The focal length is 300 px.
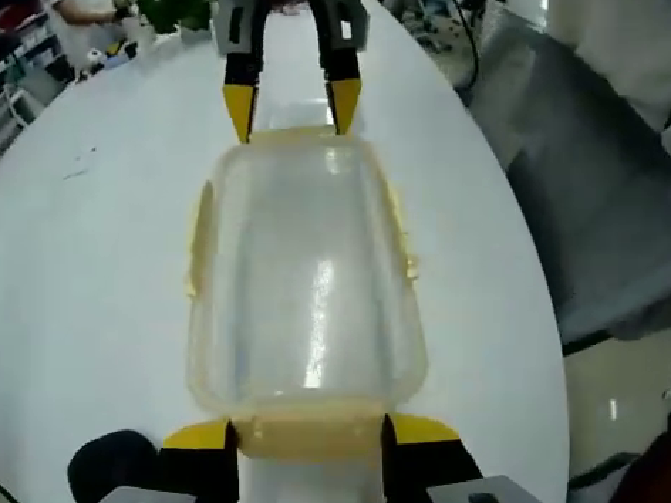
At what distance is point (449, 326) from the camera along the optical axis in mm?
215

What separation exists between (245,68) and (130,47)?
0.94 m

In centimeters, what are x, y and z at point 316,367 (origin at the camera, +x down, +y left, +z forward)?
(7.2, 1.1, 17.8)

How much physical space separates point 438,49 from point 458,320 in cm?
321.0

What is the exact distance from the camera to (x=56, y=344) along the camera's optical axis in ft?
0.62

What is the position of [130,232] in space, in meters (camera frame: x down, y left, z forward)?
(-0.025, 0.212, 0.261)

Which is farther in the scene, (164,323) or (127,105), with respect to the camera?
(127,105)

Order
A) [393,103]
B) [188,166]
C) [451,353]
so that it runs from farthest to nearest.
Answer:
1. [393,103]
2. [188,166]
3. [451,353]

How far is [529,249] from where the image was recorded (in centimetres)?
25.7

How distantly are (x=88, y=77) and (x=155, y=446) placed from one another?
3.841 ft

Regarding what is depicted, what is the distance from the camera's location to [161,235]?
25.8cm

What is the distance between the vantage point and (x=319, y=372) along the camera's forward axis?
176 mm

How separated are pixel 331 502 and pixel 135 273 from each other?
0.827 ft

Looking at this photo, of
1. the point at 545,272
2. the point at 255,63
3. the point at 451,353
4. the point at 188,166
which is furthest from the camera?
the point at 188,166

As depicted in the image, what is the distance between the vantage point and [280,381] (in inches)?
6.80

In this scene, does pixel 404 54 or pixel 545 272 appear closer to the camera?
pixel 545 272

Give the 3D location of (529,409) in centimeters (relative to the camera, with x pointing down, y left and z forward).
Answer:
(11.8, -15.7, 17.7)

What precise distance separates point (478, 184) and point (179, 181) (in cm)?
32.9

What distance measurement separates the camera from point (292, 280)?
0.20 metres

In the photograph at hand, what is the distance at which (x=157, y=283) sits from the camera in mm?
230

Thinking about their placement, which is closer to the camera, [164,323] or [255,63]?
[255,63]

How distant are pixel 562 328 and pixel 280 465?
0.27 m

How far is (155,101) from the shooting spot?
16.69 inches
